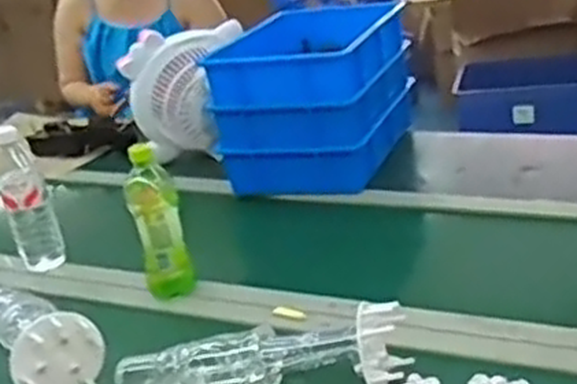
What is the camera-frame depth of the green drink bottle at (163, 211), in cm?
117.5
